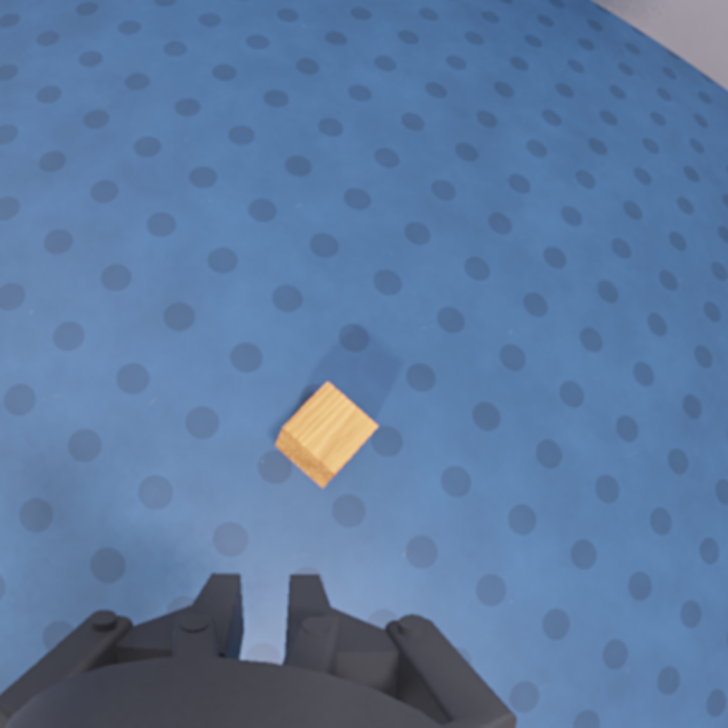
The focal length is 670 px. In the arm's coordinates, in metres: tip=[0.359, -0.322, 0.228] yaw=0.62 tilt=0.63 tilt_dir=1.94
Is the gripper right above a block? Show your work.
Block: pixel (324, 433)
Going straight down, the gripper lands at: (220, 622)
Offset right in the picture ≈ 0.051 m
Offset up in the picture ≈ 0.100 m
Picture right, in the arm's axes = (cos(yaw), sin(yaw)) = (cos(0.62), sin(0.62)) = (0.814, 0.581)
Picture up, in the arm's axes = (-sin(yaw), cos(yaw)) = (-0.581, 0.814)
Move = offset right · picture right + offset up · picture up = 0.051 · (0.814, 0.581) + 0.100 · (-0.581, 0.814) = (-0.017, 0.111) m
Goal = tip + move = (0.359, -0.322) + (-0.017, 0.111) = (0.342, -0.211) m
Distance to move = √((-0.017)² + 0.111²) = 0.112 m
Lined up (within 0.02 m)? 0.112 ≥ 0.02, so no
